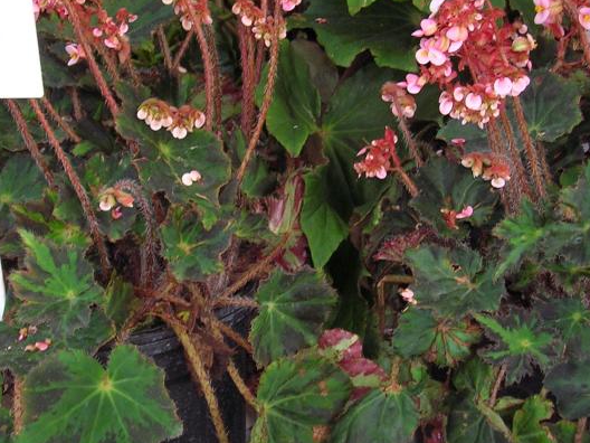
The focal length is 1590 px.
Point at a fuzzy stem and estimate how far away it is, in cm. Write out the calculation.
Location: (77, 189)
Edges: (35, 100), (111, 270)
Apparent size = √((111 - 35)² + (270 - 100)²) = 186 px
True size ≈ 14.3 cm
Distance from the camera = focal length × true size / apparent size = 1590 × 14.3 / 186 = 122.2 cm
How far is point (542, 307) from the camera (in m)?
1.212
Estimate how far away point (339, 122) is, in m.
1.394
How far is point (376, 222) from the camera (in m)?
1.320
